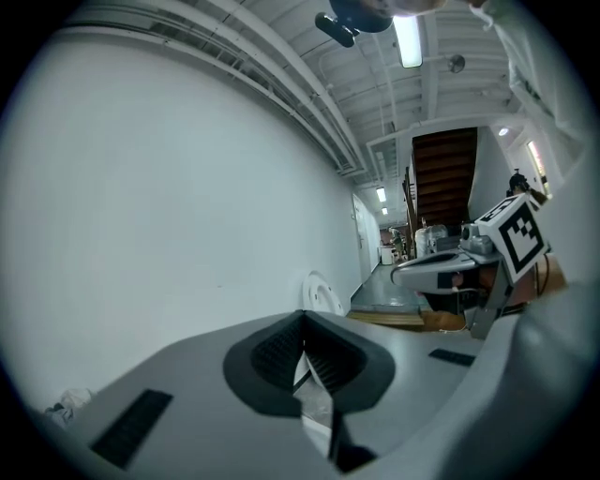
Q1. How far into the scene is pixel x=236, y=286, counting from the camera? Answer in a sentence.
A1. The distance between the lens and pixel x=236, y=286 is 68 centimetres.

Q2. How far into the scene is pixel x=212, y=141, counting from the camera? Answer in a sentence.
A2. The distance between the lens and pixel x=212, y=141 is 64 centimetres.

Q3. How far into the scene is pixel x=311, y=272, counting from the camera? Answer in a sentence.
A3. The distance between the lens and pixel x=311, y=272 is 111 centimetres.

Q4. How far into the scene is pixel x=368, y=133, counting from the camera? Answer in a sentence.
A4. The distance between the lens and pixel x=368, y=133 is 170 centimetres.

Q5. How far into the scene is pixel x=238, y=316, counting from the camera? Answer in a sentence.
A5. The distance between the lens and pixel x=238, y=316 is 65 centimetres.

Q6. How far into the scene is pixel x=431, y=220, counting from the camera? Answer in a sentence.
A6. The distance between the lens and pixel x=431, y=220 is 243 centimetres.

